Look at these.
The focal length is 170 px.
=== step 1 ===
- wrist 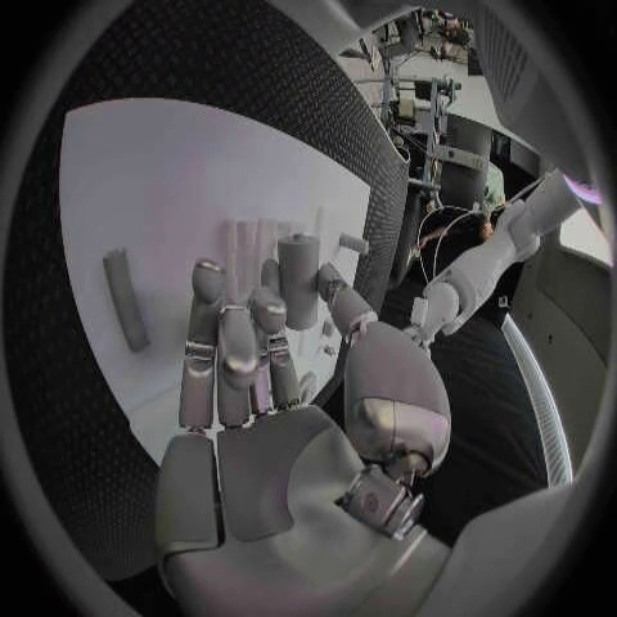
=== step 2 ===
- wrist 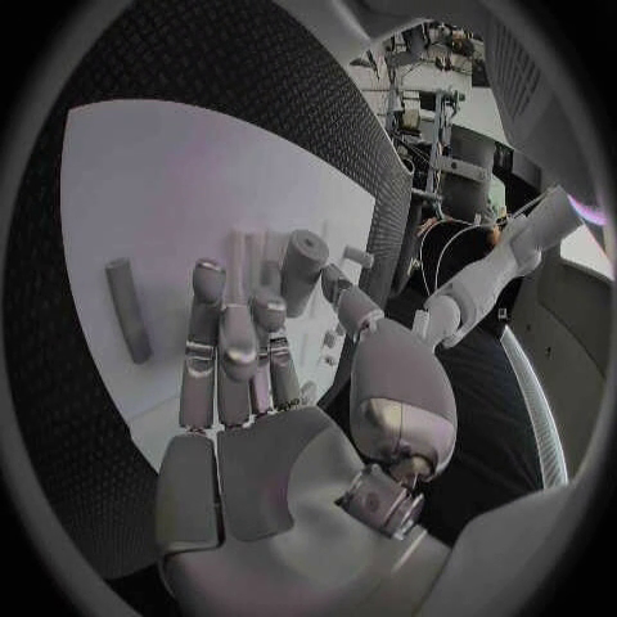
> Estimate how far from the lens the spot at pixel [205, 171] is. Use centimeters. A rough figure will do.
8 centimetres.
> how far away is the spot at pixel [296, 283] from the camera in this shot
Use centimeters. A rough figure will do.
14 centimetres.
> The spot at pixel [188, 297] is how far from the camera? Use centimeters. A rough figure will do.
10 centimetres.
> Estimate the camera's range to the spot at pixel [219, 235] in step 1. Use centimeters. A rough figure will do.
11 centimetres.
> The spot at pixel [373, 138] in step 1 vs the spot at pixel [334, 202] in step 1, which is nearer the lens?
The spot at pixel [334, 202] in step 1.
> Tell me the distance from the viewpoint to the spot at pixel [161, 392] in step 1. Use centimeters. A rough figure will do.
11 centimetres.
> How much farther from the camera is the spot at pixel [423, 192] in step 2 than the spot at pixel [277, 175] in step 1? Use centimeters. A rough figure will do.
76 centimetres.
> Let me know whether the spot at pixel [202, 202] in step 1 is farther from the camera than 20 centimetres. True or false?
False.
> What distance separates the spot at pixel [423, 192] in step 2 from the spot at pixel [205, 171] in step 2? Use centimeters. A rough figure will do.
131 centimetres.
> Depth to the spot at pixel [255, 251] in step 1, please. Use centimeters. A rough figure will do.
14 centimetres.
